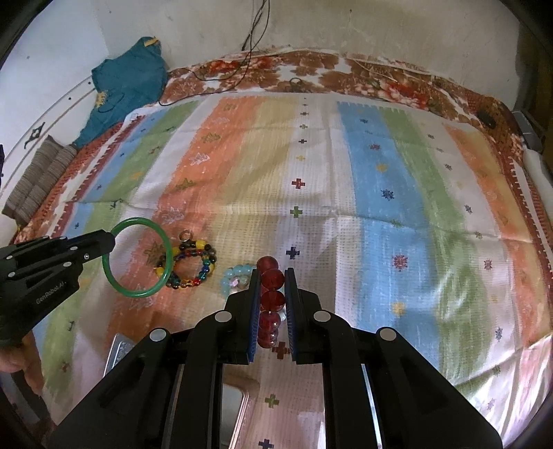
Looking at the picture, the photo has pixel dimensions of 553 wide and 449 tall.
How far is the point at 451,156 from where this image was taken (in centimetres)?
35.2

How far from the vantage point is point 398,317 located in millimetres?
198

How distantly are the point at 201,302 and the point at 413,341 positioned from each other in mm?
253

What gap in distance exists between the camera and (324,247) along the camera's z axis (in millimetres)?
253

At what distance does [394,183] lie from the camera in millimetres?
306

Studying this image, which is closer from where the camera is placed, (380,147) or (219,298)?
(219,298)

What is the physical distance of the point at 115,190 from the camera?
349mm

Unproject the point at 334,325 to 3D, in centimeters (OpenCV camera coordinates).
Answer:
(2.1, 3.6, 6.9)

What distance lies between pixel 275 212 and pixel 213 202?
0.321 feet

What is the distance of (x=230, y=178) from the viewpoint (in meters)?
0.33

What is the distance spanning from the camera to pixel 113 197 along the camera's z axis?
0.34m

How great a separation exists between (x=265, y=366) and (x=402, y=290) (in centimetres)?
17.8

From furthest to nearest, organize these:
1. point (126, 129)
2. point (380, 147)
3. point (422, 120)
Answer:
point (126, 129) > point (422, 120) > point (380, 147)

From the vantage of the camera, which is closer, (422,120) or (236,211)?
(236,211)

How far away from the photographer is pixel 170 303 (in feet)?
0.75

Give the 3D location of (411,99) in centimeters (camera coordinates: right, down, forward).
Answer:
(43.3, -40.6, 48.8)

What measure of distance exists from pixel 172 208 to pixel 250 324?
0.29 m

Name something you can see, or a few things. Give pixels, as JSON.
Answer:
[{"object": "multicoloured bead bracelet", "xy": [204, 264]}, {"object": "pale blue bead bracelet", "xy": [235, 275]}, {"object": "red bead bracelet", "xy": [271, 299]}]
